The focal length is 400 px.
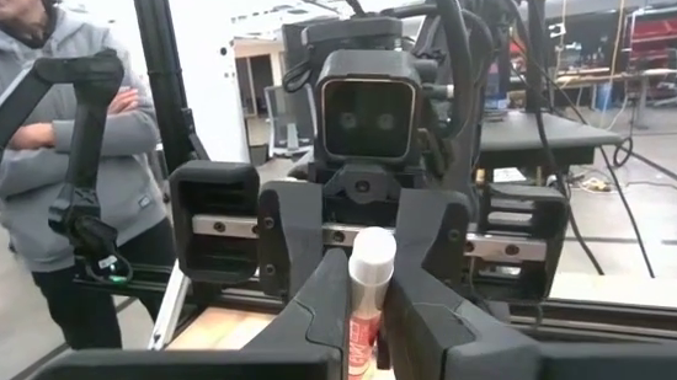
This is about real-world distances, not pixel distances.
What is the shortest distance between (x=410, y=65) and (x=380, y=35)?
0.195ft

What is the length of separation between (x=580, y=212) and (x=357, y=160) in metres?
3.213

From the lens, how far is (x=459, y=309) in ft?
0.232

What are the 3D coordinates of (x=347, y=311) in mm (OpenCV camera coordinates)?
(2, 23, 75)

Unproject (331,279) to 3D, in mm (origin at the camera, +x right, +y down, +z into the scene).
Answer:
(-2, 19, 85)

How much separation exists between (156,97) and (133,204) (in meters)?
0.364

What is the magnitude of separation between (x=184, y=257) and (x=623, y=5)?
16.541 ft

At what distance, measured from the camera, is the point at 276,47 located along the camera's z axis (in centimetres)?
426.3

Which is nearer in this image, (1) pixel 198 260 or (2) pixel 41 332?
(1) pixel 198 260

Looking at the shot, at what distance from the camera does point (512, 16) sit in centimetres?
44.5

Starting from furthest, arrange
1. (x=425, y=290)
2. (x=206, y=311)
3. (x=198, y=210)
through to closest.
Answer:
(x=206, y=311) → (x=198, y=210) → (x=425, y=290)

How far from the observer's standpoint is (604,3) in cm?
397.0

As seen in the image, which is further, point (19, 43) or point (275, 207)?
point (19, 43)

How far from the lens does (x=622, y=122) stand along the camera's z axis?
166.62 inches

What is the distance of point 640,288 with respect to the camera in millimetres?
547

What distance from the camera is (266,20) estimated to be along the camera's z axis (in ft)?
13.935

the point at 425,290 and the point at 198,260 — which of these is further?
the point at 198,260

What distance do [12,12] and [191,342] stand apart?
64.8 cm

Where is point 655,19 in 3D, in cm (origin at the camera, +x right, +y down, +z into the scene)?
(303.5, -164.0, 391.9)

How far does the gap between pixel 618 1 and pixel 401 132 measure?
494.3cm

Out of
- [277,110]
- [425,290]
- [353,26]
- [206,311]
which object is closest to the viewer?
[425,290]

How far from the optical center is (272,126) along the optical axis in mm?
3813

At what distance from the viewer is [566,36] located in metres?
4.160
